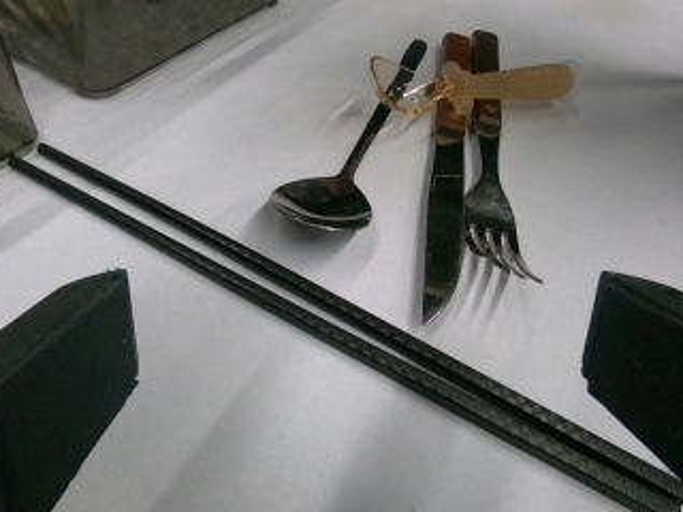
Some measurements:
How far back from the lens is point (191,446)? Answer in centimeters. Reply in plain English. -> Seen from the camera, point (191,446) lies at a depth of 12.0 cm.
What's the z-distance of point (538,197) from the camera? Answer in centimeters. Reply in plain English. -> The distance from the camera to point (538,197) is 21.1 cm.
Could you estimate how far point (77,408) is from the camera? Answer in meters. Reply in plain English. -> Measured from the camera, point (77,408) is 0.066 m away.
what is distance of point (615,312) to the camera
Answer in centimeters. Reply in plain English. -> Relative to the camera, point (615,312) sits at a depth of 7.9 cm.
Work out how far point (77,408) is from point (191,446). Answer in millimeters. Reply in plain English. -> The distance from point (77,408) to point (191,446) is 61 mm.
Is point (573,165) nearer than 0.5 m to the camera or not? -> Yes
